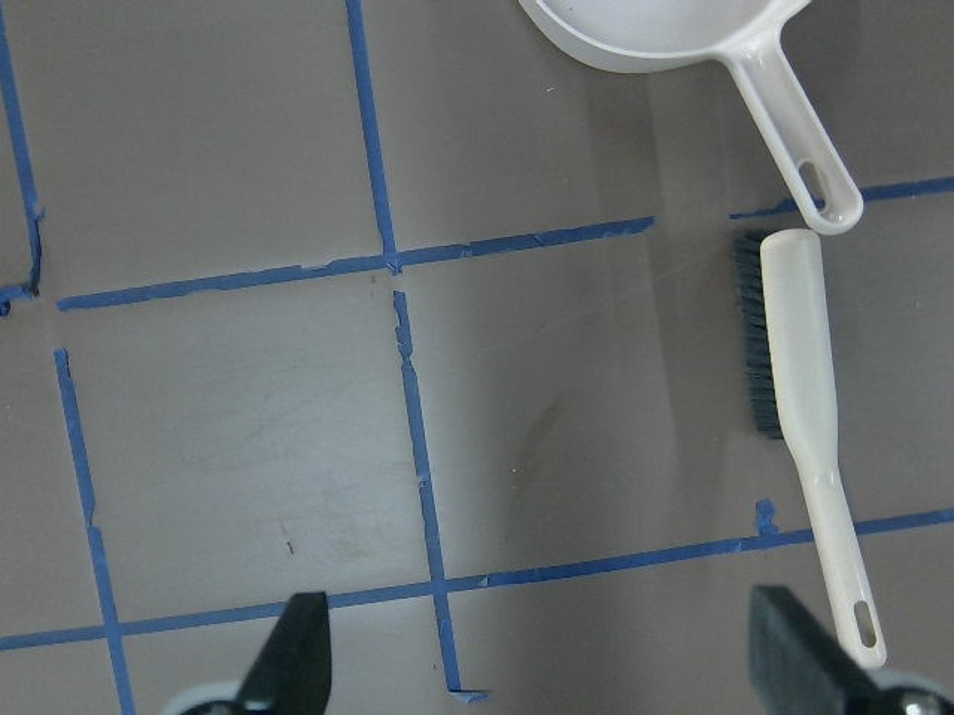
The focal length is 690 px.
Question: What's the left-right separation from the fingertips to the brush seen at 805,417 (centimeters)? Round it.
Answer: 19 cm to the right.

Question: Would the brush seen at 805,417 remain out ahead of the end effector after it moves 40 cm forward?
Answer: No.

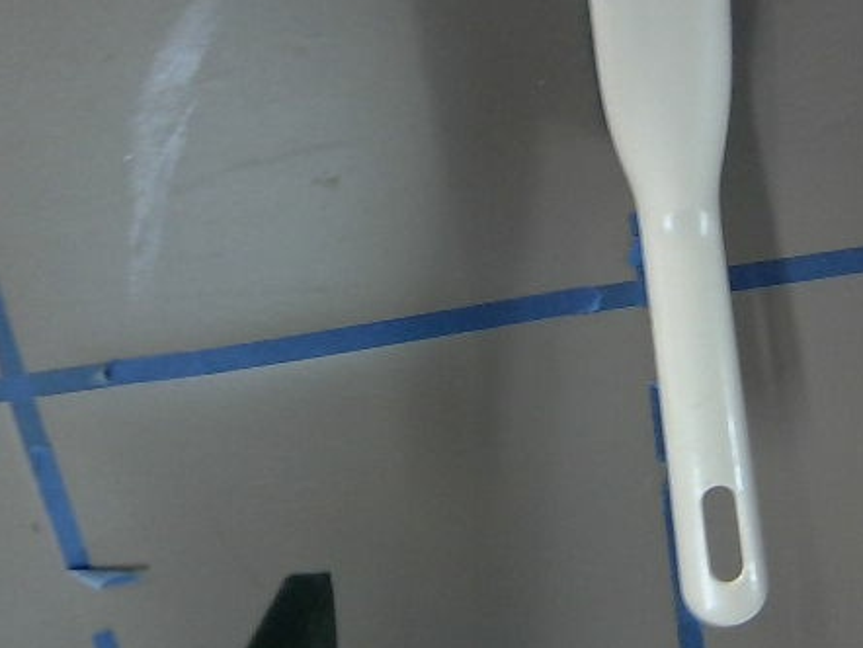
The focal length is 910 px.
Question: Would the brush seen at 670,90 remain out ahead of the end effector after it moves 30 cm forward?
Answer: No.

